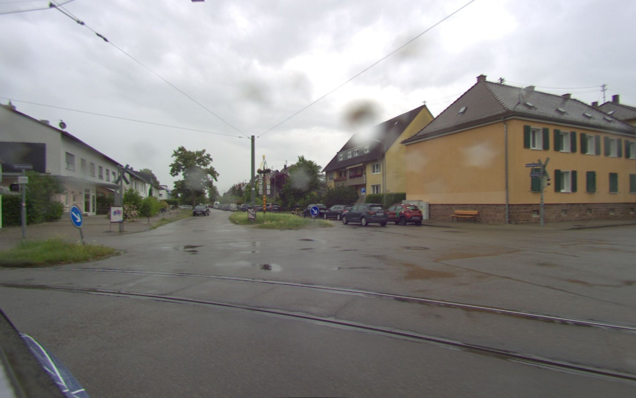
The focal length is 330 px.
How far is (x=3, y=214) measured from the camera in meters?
21.5

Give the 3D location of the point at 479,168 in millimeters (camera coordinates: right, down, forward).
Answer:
(11544, -2001, 22916)

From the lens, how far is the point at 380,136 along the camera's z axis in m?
46.1

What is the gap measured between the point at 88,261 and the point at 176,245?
3493mm

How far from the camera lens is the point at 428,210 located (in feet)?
89.3

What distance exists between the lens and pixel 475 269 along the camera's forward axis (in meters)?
23.0

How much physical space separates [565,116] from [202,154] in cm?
5765

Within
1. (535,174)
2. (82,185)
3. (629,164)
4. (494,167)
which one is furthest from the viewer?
(82,185)

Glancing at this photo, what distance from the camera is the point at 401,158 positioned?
40.7m

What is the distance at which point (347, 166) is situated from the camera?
157ft

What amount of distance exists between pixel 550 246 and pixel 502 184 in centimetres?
1220

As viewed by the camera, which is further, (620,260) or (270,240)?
(270,240)

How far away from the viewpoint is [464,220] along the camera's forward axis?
24.2 meters

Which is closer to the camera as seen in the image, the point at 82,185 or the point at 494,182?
the point at 494,182

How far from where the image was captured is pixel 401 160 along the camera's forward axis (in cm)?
4054

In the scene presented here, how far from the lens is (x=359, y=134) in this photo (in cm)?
5730

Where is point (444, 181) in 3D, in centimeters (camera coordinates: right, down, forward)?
(1024, -121, 2583)

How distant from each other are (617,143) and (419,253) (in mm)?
26740

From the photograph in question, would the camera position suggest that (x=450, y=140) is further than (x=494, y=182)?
Yes

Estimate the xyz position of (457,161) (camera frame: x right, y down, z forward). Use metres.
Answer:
(10.76, -2.64, 24.63)

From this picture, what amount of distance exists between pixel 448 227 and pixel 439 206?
497 cm

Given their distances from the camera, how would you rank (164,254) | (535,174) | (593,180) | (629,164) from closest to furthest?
(164,254) < (535,174) < (593,180) < (629,164)

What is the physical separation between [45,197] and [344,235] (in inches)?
865
